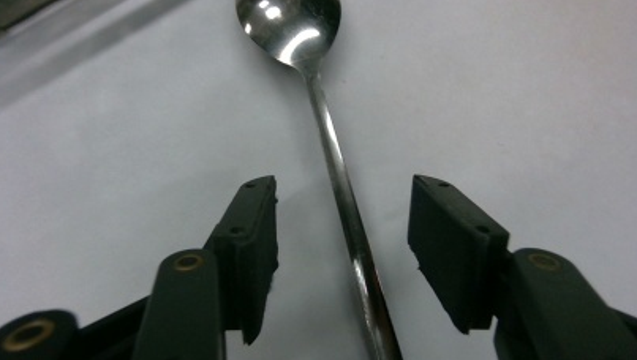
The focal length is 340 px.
- What is the depth value of the steel spoon at (329, 139)?
- 12.4 centimetres.
- what is distance between pixel (520, 105) and the steel spoon at (329, 139)
- 7.4 centimetres.
- How much distance separates the camera from pixel (10, 223)?
- 11.7 centimetres.
- Looking at this photo, what's the depth of pixel (438, 243)?
- 8.2 centimetres.
- Checking: how far is pixel (609, 95) from my camera right now?
- 13.1 centimetres.
- the depth at pixel (168, 232)?
- 11.9 centimetres.
- the camera and pixel (255, 76) more than 17 centimetres apart?
- No.
